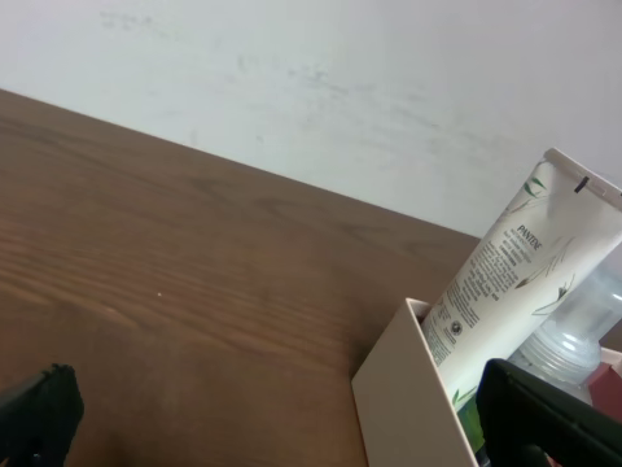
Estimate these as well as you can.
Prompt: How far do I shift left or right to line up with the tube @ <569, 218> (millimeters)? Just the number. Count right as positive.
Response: 148

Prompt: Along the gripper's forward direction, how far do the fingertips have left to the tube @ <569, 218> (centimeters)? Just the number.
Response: 11.7

